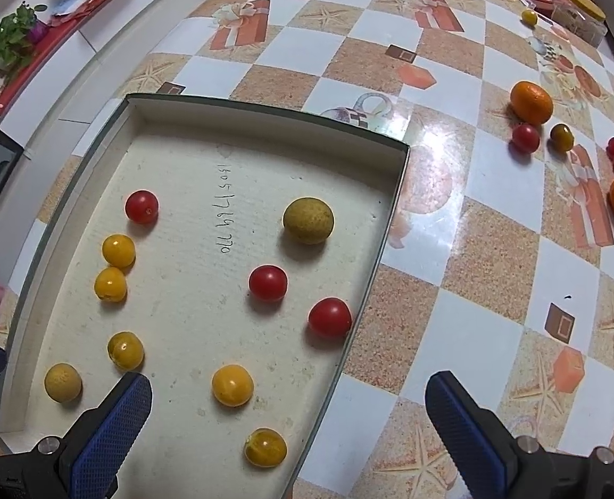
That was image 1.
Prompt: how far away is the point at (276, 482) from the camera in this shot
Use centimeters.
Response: 14.8cm

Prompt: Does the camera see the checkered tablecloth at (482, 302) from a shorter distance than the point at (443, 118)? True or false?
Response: true

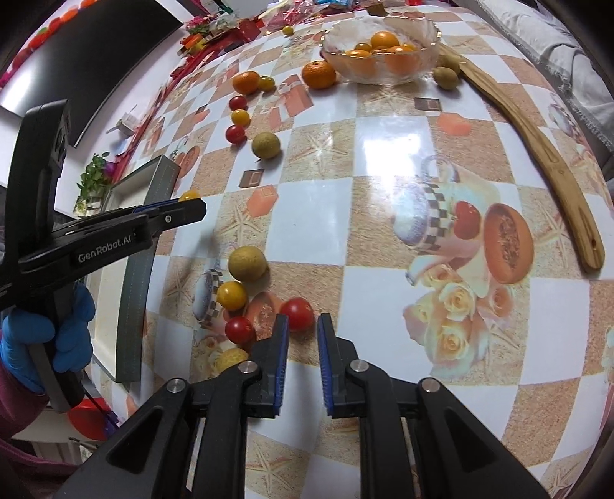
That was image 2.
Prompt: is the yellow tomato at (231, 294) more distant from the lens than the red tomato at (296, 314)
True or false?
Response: true

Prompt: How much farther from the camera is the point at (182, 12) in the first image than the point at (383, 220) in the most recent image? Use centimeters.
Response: 107.4cm

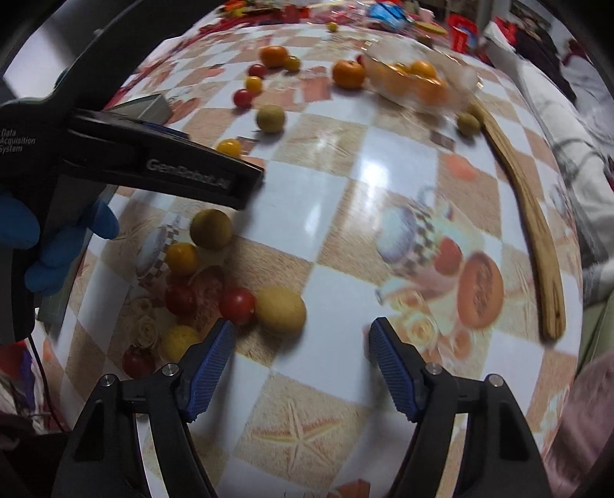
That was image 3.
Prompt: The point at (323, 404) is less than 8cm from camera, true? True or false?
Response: false

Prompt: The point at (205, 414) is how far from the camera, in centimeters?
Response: 11.5cm

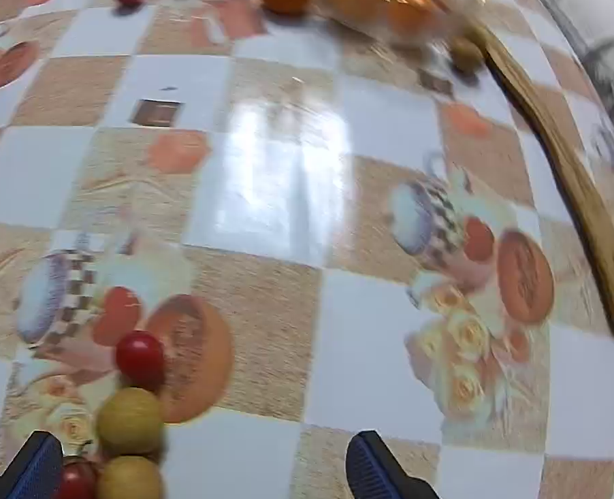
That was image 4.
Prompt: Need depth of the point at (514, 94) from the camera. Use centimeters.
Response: 27.3cm

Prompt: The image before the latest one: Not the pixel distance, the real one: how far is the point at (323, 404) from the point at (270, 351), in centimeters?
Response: 4.3cm

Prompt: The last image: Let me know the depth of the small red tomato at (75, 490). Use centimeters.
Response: 11.9cm

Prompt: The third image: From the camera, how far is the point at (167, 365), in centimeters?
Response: 7.3cm

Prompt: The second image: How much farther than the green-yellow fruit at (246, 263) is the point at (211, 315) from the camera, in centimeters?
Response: 2.9cm

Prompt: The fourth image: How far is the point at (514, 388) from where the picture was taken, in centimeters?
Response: 18.3cm

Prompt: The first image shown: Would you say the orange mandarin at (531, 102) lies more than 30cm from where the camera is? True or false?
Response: false

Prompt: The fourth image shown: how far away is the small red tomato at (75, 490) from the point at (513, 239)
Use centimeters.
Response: 24.8cm

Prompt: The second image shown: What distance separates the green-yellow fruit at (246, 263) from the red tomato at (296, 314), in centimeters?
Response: 4.9cm

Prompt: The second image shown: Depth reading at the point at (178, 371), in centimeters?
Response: 18.8cm

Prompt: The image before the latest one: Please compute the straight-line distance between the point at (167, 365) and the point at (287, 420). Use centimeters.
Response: 7.5cm

